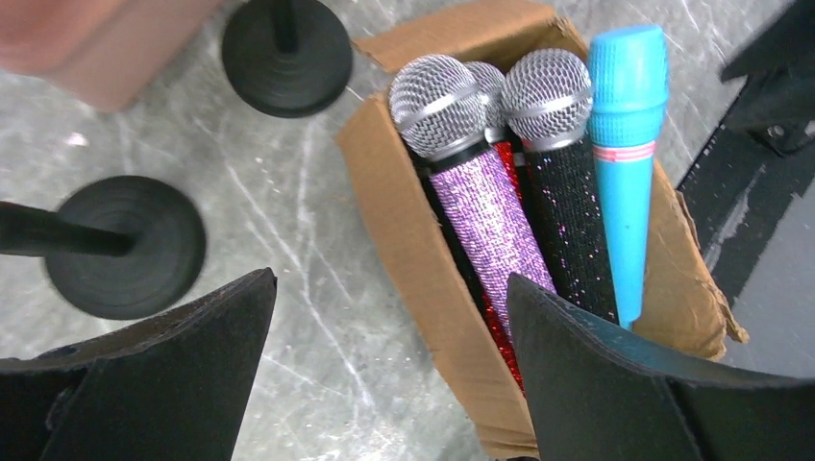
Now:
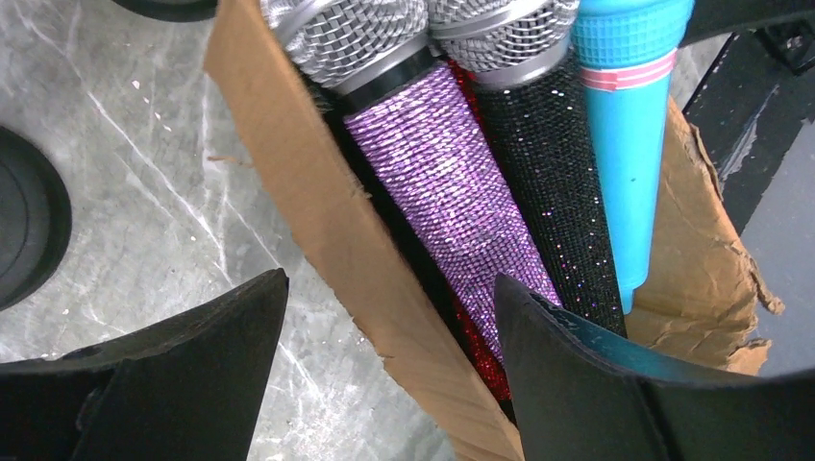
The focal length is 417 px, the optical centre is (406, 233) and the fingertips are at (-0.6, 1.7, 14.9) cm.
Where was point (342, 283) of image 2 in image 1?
[410, 288]
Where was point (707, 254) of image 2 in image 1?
[690, 293]
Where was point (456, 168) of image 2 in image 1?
[497, 210]
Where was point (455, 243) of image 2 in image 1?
[492, 261]
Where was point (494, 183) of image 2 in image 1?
[521, 222]
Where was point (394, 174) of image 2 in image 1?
[457, 211]
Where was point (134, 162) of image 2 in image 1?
[252, 214]
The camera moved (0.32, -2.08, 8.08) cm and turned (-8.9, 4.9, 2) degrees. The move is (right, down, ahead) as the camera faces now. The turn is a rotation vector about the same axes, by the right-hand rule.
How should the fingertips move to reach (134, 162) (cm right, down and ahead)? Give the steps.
In image 1: (252, 214)
Lens distortion: small
With the camera's turn undone = (252, 214) rotated by (8.9, -4.9, -2) degrees = (205, 153)
Disparity in x = 205 - 134 = 71 px
Pixels from centre = 205 - 406 = -201 px
Depth = (focal length × move right - pixels from centre × move ahead) / disparity = (417 × 0.32 - (-201) × 8.08) / 71 = (133.44 - (-1624.08)) / 71 = 1757.52 / 71 = 24.8 cm
Right of the camera ≈ -16.4 cm
Down from the camera ≈ -4.2 cm
From the fingertips = (right, down, depth) - fingertips = (-16.4, -4.2, 24.8) - (-0.6, 1.7, 14.9) = (-15.8, -5.9, 9.9) cm
Is that point where the fingertips would close? no
